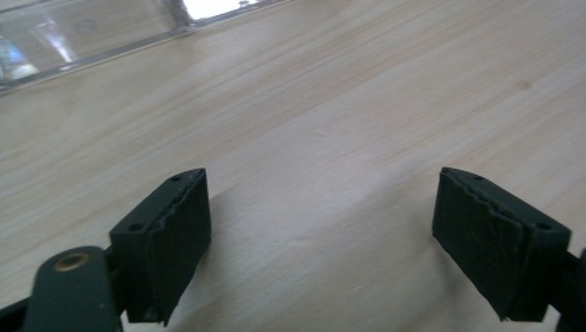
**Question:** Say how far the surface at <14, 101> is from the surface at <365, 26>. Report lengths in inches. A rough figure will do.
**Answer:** 6 inches.

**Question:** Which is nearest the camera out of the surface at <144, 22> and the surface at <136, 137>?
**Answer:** The surface at <136, 137>.

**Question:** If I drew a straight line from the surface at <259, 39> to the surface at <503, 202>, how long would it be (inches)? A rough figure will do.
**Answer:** 5 inches.

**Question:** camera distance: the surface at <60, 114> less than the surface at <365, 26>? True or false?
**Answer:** True.

